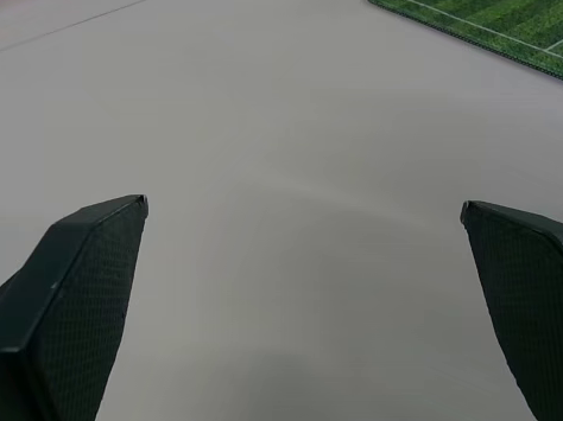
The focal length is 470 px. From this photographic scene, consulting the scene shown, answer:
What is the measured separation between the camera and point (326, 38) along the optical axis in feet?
0.85

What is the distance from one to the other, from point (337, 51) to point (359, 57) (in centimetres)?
1.3

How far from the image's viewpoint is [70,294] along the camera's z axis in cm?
6.5

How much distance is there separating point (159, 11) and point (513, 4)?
220 mm

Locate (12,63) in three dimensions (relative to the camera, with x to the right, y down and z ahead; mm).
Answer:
(-163, -89, 273)

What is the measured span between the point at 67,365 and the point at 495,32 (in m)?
0.26

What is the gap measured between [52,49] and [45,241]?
25.9cm

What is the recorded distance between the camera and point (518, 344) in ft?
0.27

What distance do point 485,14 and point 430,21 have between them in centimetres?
3.1

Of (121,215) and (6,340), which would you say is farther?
(121,215)

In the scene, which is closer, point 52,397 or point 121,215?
point 52,397

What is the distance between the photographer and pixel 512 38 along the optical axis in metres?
0.24

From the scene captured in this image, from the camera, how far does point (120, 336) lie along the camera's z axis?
83 mm

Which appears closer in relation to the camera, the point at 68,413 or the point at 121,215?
the point at 68,413

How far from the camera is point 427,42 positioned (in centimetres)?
24.9

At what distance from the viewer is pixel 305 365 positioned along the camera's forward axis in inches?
4.82

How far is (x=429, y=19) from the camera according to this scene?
0.26 metres

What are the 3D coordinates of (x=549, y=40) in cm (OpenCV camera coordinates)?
(13.7, -8.7, 23.4)

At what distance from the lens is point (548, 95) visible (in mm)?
210

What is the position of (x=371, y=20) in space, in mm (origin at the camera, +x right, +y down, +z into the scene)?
(53, -112, 269)

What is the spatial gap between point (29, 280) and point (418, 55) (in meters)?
0.23
